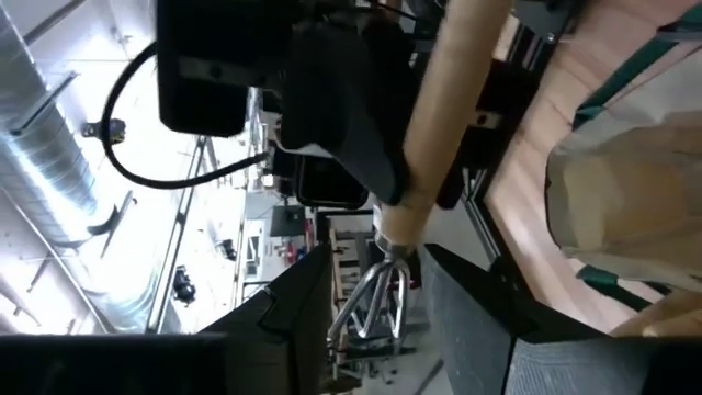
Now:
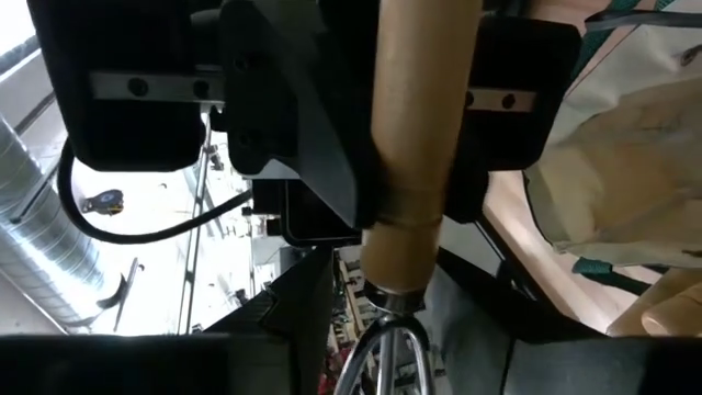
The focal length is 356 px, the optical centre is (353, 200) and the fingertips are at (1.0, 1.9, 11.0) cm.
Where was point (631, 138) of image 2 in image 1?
[658, 158]
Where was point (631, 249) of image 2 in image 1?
[638, 265]
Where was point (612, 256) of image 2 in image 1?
[620, 268]
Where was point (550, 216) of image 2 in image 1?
[563, 221]
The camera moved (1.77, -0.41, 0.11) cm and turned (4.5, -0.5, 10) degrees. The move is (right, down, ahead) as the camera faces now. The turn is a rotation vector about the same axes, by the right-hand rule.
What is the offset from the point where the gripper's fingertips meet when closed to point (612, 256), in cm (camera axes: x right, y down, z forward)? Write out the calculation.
Same point in image 1: (620, 268)
Lens distortion: small
Corrected for the turn = (620, 268) rotated by (-4.5, 0.5, -10) degrees = (639, 249)
Shift in x = 639 - 612 = 27 px
Pixels from centre = 639 - 353 = 286 px
Depth = (focal length * move right - pixels from centre * move ahead) / shift = (356 * 1.77 - 286 * 0.11) / 27 = (630.12 - 31.46) / 27 = 598.66 / 27 = 22.2 cm
Right of the camera ≈ 16.4 cm
Down from the camera ≈ 3.5 cm
From the fingertips = (right, down, depth) - fingertips = (16.4, 3.5, 22.2) - (1.0, 1.9, 11.0) = (15.4, 1.6, 11.2) cm
Would closing now pinch that exact spot? no
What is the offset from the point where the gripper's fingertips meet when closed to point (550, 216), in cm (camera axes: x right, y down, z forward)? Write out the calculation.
Same point in image 1: (563, 221)
Lens distortion: small
Corrected for the turn = (563, 221) rotated by (-4.5, 0.5, -10) degrees = (571, 212)
Shift in x = 571 - 550 = 21 px
Pixels from centre = 571 - 353 = 218 px
Depth = (focal length * move right - pixels from centre * move ahead) / shift = (356 * 1.77 - 218 * 0.11) / 21 = (630.12 - 23.98) / 21 = 606.14 / 21 = 28.9 cm
Right of the camera = (x - centre x) * depth / focal length = (550 - 353) * 28.9 / 356 = 16.0 cm
Down from the camera = (y - centre y) * depth / focal length = (216 - 200) * 28.9 / 356 = 1.3 cm
From the fingertips = (right, down, depth) - fingertips = (16.0, 1.3, 28.9) - (1.0, 1.9, 11.0) = (15.0, -0.6, 17.9) cm
Would closing now pinch that exact spot? no
